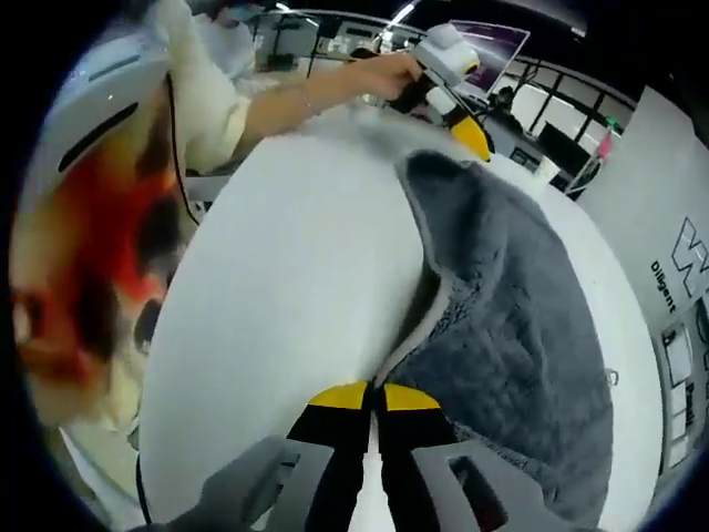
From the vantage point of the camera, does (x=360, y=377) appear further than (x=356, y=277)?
No

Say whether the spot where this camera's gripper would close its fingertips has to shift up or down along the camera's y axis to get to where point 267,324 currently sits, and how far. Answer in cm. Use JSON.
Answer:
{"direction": "up", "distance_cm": 2.7}

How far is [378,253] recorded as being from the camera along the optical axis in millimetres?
183

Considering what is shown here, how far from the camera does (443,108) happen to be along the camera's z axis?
7.62 inches

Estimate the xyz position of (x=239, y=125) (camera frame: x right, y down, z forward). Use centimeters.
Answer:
(-17.5, -20.7, 23.9)

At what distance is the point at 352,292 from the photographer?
15.7cm

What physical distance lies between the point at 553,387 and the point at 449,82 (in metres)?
0.37

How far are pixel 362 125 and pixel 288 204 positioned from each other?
27.9 cm

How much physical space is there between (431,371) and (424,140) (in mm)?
428

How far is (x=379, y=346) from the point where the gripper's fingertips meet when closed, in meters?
0.02

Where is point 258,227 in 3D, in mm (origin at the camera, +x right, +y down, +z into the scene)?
(-86, -38, 170)

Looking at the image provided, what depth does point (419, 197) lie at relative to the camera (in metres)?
0.24

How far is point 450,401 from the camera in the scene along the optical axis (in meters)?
0.12

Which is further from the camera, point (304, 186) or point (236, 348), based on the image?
point (304, 186)

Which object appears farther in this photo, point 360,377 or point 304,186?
point 304,186

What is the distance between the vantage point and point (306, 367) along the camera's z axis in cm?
12.1

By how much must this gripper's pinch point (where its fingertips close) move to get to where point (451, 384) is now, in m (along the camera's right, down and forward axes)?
(0.042, 0.012, 0.001)

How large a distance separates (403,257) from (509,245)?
0.14 m

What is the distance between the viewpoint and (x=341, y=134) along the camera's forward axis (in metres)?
0.32

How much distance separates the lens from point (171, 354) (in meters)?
0.10

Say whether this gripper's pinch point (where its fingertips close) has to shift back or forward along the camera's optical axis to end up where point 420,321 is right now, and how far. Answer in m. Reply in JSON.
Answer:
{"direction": "forward", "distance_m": 0.028}

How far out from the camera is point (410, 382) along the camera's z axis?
0.410 ft

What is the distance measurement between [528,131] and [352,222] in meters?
4.39

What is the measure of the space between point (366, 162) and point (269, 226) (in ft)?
0.54

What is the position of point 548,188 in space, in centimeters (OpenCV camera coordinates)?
(60.2, -28.7, 56.0)

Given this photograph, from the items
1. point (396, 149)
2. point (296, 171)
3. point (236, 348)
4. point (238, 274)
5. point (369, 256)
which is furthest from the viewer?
point (396, 149)

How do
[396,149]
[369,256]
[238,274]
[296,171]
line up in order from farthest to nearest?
[396,149], [296,171], [369,256], [238,274]
